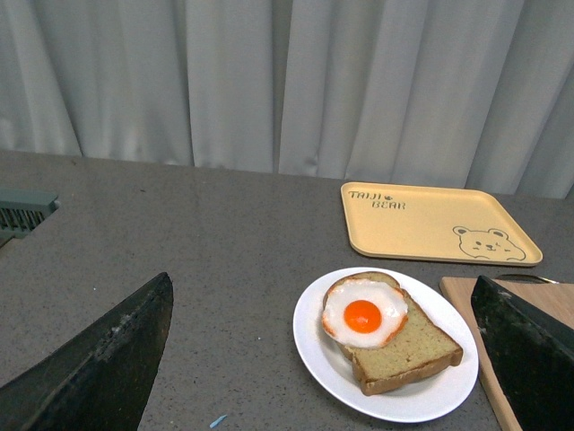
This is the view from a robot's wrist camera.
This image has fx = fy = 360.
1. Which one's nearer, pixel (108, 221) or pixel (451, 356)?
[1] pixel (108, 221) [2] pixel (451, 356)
2
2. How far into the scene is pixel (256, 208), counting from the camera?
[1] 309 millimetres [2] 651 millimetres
2
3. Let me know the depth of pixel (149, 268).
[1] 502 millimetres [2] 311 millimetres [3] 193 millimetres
1
